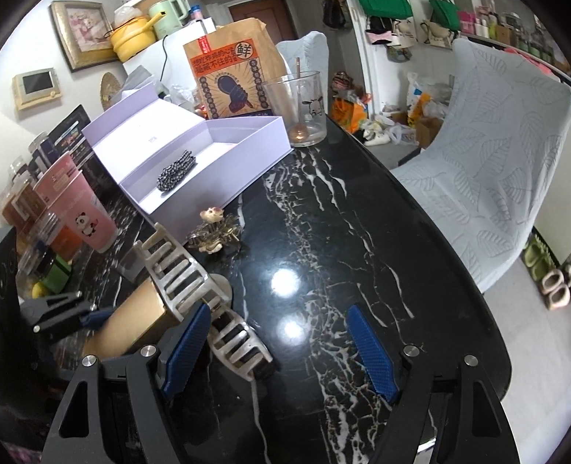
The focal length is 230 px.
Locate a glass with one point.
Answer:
[299, 106]

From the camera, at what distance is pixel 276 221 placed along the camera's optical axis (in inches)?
9.10

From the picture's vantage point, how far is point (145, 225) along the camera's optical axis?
12.01 inches

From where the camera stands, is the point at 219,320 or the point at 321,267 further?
the point at 321,267

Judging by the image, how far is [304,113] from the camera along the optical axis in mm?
283

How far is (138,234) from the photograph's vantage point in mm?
293

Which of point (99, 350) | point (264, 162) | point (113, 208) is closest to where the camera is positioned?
point (99, 350)

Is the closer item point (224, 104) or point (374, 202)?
point (374, 202)

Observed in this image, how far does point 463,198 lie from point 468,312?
542 millimetres

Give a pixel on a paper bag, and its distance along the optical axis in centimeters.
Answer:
(233, 80), 33.7 centimeters

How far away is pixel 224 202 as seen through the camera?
27.0 centimetres

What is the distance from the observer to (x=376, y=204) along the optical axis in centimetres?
21.3

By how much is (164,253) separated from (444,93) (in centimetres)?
223.9

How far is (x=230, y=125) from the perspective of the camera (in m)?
0.38

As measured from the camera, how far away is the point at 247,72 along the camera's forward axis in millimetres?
318

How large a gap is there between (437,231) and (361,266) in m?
0.08

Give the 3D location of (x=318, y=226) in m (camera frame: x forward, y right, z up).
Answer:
(0.212, 0.031, 0.005)

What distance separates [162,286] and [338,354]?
126mm

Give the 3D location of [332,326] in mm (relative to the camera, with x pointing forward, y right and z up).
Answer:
(145, 33, -65)

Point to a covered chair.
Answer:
(505,169)
